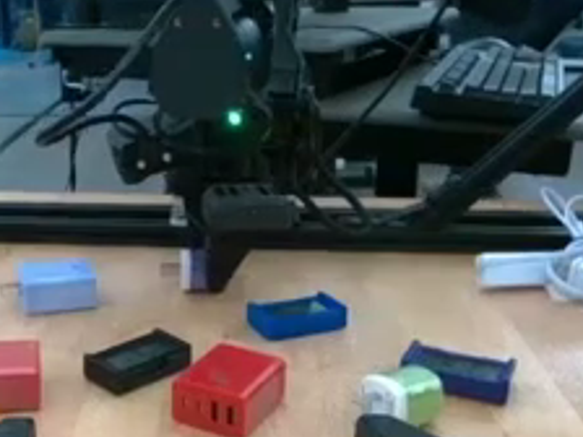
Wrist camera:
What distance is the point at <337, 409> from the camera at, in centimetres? around 49.6 centimeters
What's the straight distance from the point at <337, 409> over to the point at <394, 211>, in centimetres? around 36.0 centimeters
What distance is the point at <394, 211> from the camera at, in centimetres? around 83.0 centimeters
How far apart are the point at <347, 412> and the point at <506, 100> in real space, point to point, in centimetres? around 56.2 centimeters
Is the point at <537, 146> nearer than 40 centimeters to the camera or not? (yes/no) no
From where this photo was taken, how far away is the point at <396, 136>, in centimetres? around 103.9 centimeters
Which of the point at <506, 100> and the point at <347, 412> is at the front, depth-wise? the point at <347, 412>
